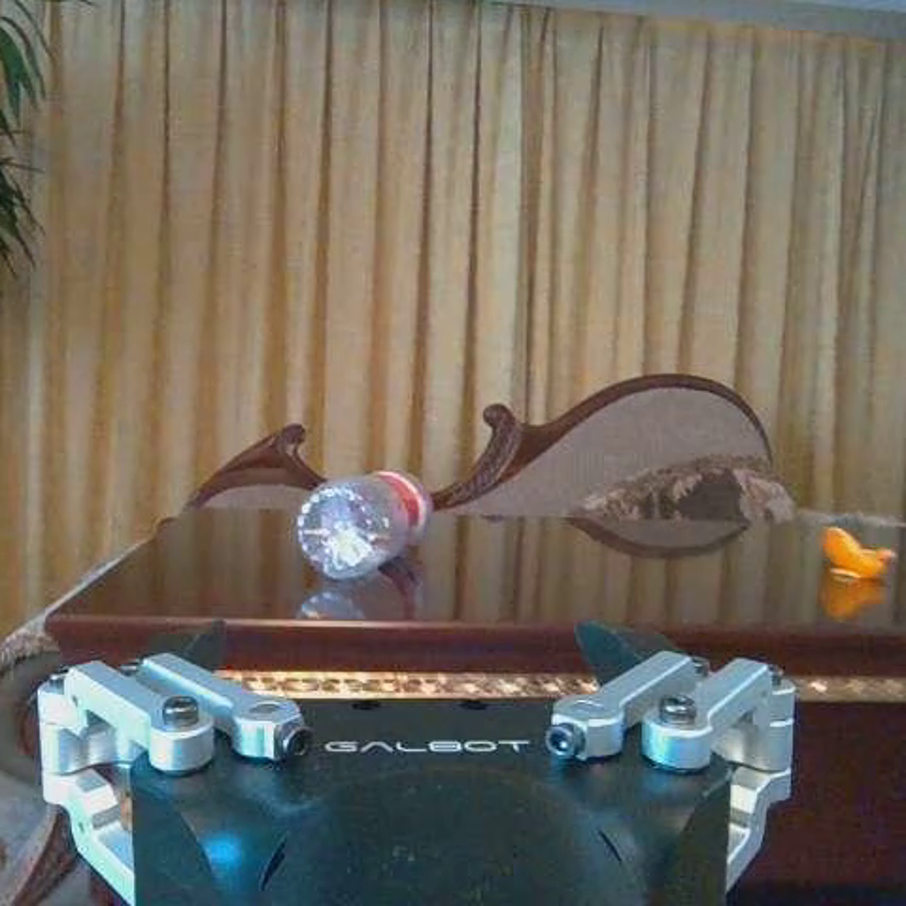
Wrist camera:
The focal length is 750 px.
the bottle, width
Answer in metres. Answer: ~0.063 metres.
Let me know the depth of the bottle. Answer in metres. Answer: ~0.472 metres.
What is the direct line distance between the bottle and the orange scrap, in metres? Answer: ~0.378 metres.
